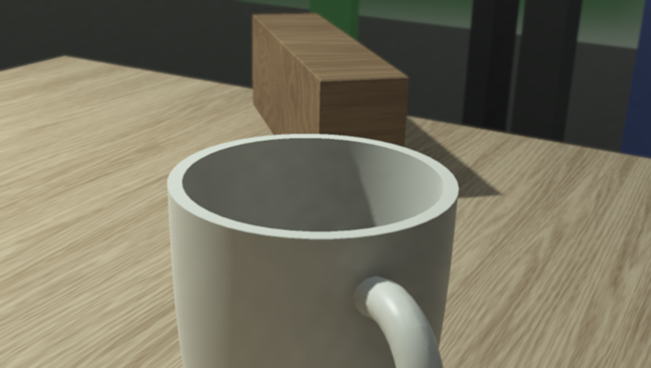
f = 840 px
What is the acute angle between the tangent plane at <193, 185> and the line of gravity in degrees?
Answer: 0
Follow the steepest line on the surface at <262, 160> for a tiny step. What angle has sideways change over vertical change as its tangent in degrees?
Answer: 0
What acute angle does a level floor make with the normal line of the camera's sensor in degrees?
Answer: 21
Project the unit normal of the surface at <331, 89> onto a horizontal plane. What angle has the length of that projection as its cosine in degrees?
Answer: 0
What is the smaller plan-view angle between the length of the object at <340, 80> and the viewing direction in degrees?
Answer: 15
